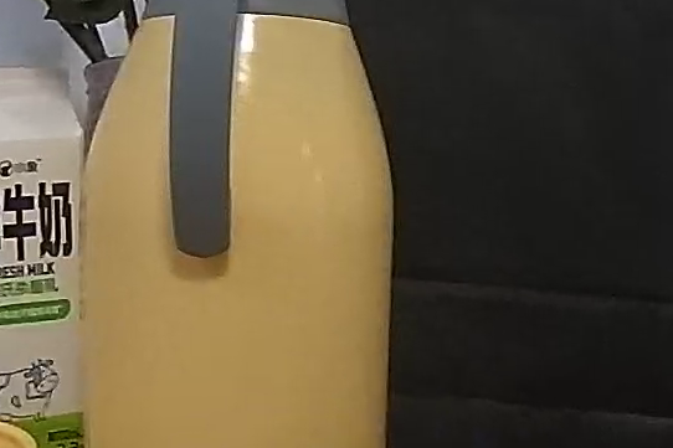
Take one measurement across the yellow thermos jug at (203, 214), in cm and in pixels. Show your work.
True size ≈ 13.1 cm
Endpoints: (82, 213), (392, 218)
Apparent size = sqrt((392 - 82)^2 + (218 - 213)^2) = 310 px
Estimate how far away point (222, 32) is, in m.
0.29
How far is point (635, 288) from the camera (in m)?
0.49
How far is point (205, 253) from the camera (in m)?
0.33
